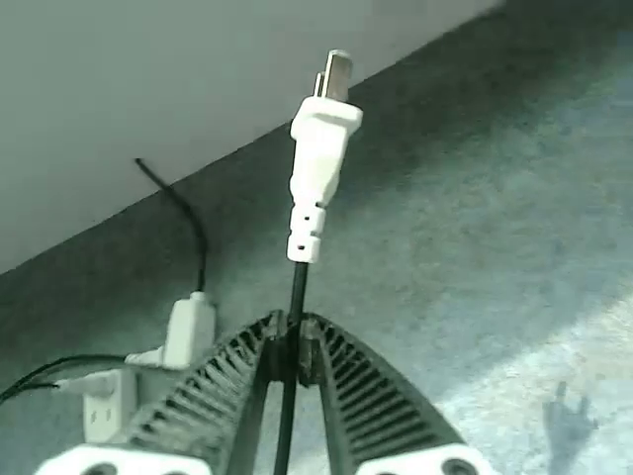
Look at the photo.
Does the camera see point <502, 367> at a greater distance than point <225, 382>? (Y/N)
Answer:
Y
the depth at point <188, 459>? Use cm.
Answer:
approx. 7.6 cm
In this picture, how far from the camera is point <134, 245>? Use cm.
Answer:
approx. 38.2 cm
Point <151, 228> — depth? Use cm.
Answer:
approx. 38.5 cm
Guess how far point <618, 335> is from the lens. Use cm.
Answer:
approx. 26.7 cm
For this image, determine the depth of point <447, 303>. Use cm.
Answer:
approx. 29.9 cm
